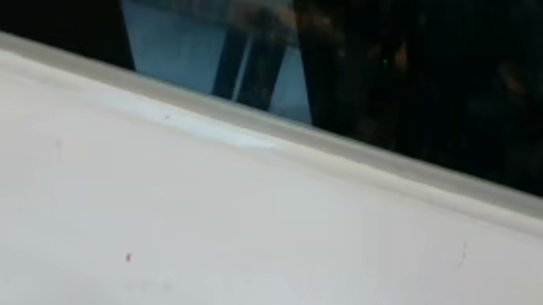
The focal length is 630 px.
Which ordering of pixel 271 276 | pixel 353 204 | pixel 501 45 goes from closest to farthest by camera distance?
pixel 501 45, pixel 353 204, pixel 271 276

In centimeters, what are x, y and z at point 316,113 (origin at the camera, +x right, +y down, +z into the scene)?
(4.9, -4.3, 69.3)

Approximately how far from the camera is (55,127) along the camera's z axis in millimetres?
704

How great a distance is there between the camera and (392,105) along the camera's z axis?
678 millimetres

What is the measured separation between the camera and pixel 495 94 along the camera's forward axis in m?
0.66

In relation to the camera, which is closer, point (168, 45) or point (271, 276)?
point (168, 45)

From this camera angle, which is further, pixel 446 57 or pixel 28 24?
pixel 28 24

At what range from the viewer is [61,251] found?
0.77m

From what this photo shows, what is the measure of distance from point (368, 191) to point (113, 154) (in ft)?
0.93

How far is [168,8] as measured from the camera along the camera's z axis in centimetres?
67.3

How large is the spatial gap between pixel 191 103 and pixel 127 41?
0.327 ft

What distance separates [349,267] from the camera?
0.71 m

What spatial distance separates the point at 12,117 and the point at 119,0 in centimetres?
18.0

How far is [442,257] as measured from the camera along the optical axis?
2.248 ft

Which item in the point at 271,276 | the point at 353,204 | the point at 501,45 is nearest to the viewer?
the point at 501,45

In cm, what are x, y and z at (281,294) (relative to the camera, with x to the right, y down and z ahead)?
(1.1, 16.4, 73.9)

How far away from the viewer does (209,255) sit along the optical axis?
736 mm

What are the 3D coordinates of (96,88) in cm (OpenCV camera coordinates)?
(-18.9, -7.0, 68.2)

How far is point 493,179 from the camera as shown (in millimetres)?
692

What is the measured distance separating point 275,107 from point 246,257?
17.5 cm

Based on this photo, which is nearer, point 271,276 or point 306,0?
point 306,0

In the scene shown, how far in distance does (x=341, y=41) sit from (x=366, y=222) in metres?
0.20

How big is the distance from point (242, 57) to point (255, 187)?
0.467 feet
